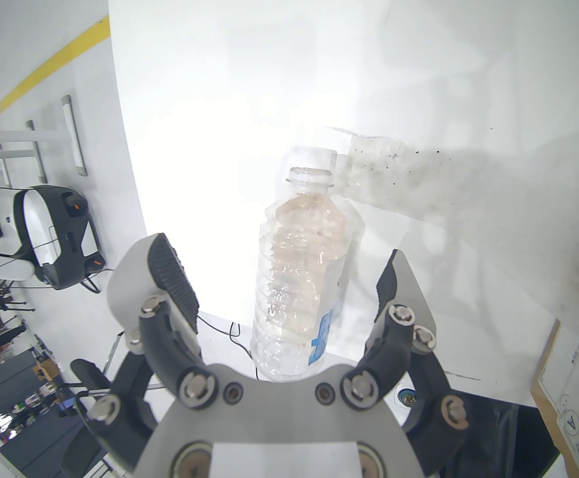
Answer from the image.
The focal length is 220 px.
Prompt: Is the separation between point (135,194) and the camera under 80 centimeters? Yes or no?
Response: no

Prompt: Which one is farther, camera-wise: point (491,432) or point (448,93)? Use a full sentence.
Response: Depth comparison of point (491,432) and point (448,93): the farther is point (491,432).

Prompt: Find the depth of point (281,122). Measure in centimetres. Use a full sentence.
Response: Point (281,122) sits 16.9 centimeters from the camera.

Prompt: What's the distance between point (135,194) and point (133,210) in centimetres? Use a full sentence.
Response: The distance from point (135,194) to point (133,210) is 10.2 centimeters.

Prompt: Between point (491,432) and point (448,93), what's the distance in centimetres? Use a full sentence.
Response: distance from point (491,432) to point (448,93) is roughly 83.6 centimeters

Prompt: Camera distance of point (237,319) in centimetres? Use a full sentence.
Response: Seen from the camera, point (237,319) lies at a depth of 26.6 centimeters.

